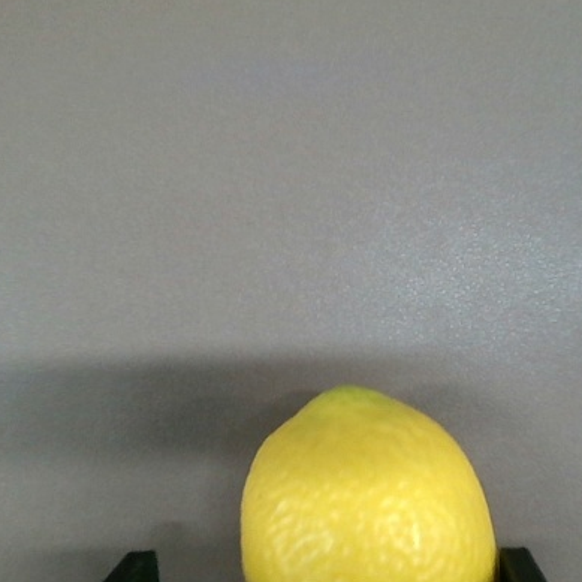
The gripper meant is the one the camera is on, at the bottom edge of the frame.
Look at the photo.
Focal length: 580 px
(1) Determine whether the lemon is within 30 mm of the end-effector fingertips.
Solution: no
